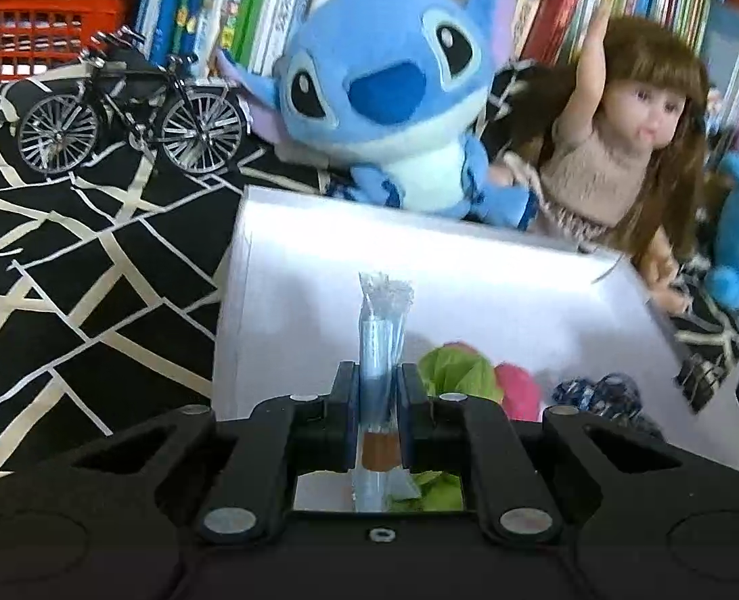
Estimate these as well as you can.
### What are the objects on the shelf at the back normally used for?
They are books, normally used for reading.

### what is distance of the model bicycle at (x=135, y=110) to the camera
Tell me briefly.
Close to 319 millimeters.

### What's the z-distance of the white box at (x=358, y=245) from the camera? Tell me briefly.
Roughly 321 millimeters.

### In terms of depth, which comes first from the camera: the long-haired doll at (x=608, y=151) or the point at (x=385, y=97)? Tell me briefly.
Going with the point at (x=385, y=97).

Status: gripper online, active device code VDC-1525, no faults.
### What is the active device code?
VDC-1525

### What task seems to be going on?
The gripper is picking up or placing a slim, plastic-wrapped item at the white box.

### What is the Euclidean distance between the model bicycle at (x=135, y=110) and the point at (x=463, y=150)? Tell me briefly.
Estimated: 241 millimeters.

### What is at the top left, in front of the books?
A black model bicycle

